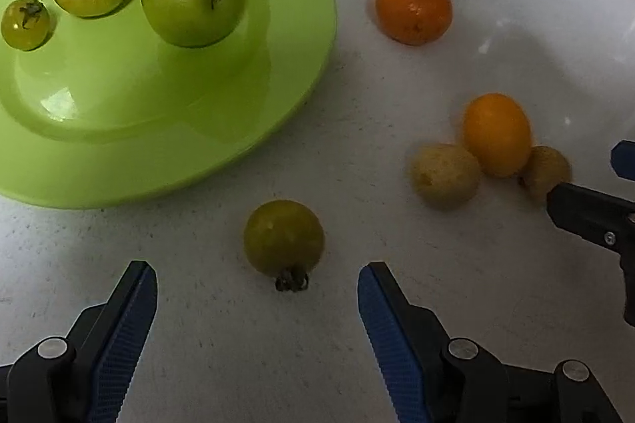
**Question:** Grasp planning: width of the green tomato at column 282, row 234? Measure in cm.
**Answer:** 2.8 cm

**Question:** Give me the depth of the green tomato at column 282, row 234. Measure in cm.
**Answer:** 13.6 cm

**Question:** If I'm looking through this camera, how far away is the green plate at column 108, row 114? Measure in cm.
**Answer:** 17.9 cm

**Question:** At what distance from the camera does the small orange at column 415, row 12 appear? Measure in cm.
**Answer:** 18.2 cm

